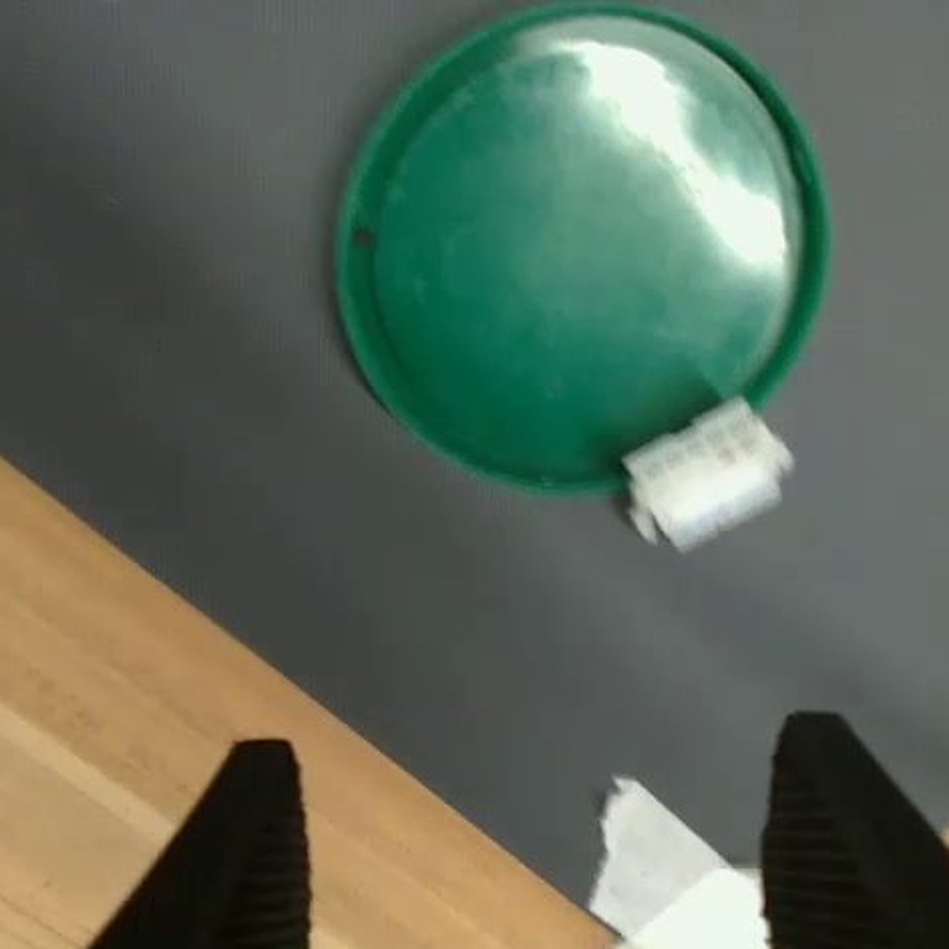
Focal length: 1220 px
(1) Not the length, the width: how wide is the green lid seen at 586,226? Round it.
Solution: about 0.09 meters
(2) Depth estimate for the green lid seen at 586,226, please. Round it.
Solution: about 0.21 meters
